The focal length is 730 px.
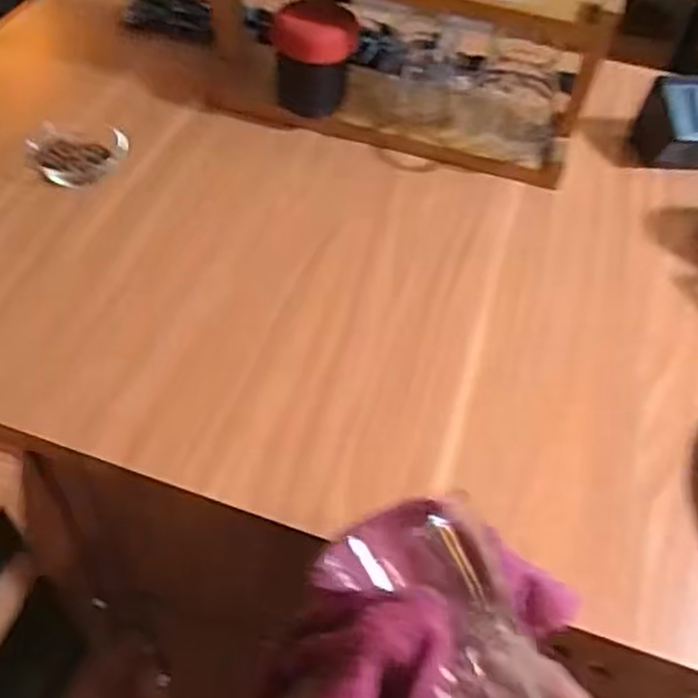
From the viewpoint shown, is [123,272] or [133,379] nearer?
[133,379]

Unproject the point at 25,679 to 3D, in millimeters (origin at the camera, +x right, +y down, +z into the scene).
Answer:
(-376, 384, 860)

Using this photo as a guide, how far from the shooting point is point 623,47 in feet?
7.90

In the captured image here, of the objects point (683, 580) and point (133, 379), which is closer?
point (683, 580)

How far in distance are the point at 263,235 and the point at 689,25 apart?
2.23m

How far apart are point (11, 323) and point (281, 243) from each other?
26.7cm

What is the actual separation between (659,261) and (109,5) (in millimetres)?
816

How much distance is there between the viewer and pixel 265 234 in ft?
2.46

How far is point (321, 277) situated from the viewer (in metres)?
0.72

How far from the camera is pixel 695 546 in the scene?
574 millimetres

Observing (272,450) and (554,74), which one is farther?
(554,74)

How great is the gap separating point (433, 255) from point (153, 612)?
0.58 m

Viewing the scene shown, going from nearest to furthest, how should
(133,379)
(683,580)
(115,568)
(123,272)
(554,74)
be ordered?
(683,580), (133,379), (123,272), (554,74), (115,568)

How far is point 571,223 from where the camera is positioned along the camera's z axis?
0.79m

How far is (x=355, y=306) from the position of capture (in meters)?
0.70

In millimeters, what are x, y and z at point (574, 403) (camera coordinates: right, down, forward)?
(196, 47, 649)

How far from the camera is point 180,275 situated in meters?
0.71

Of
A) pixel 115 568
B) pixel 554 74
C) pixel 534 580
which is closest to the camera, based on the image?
pixel 534 580

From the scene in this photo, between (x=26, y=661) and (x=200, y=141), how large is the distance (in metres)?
0.64

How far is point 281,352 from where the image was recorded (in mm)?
664

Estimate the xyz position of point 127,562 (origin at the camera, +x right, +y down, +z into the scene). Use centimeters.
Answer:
(-27.8, 26.8, 92.6)

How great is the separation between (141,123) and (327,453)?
47.9cm

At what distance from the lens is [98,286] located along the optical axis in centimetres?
68.6
